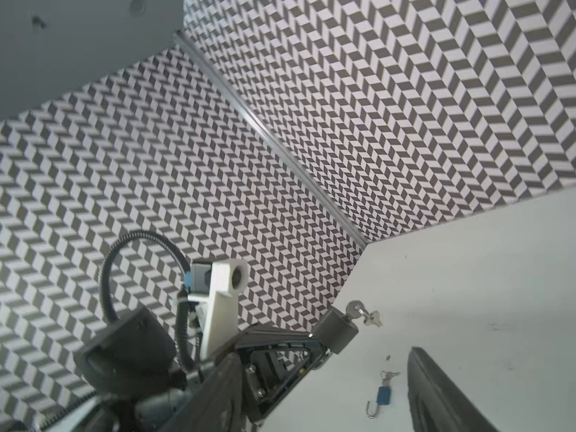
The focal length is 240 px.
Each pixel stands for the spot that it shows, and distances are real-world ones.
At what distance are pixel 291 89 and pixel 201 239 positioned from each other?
1.628 feet

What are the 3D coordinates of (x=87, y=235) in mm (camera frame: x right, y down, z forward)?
(-488, 50, 654)

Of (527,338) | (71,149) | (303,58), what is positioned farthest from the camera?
(71,149)

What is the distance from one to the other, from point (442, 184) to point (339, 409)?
54.2 cm

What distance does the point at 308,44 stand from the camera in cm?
59.7

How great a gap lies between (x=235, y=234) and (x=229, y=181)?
167 millimetres

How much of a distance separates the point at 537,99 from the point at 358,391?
1.942 feet

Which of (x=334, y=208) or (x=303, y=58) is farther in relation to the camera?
(x=334, y=208)

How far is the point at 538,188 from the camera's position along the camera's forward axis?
0.434 m

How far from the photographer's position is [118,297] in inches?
25.38

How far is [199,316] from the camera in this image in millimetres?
229

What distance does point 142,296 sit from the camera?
0.663 meters

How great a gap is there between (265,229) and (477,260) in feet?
1.981

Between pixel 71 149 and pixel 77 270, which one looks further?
pixel 71 149

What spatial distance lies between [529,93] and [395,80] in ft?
0.778

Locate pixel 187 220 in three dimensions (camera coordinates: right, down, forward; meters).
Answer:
(-0.289, 0.018, 0.748)

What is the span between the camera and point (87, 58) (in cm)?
69.4

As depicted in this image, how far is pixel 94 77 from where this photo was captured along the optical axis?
743mm

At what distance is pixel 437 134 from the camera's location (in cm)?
51.7

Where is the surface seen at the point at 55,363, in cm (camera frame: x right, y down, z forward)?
(-50.8, 30.7, 58.1)

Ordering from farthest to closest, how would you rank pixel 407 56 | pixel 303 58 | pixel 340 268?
1. pixel 340 268
2. pixel 303 58
3. pixel 407 56

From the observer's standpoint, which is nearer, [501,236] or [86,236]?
[501,236]

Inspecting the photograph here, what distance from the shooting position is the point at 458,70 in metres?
0.425
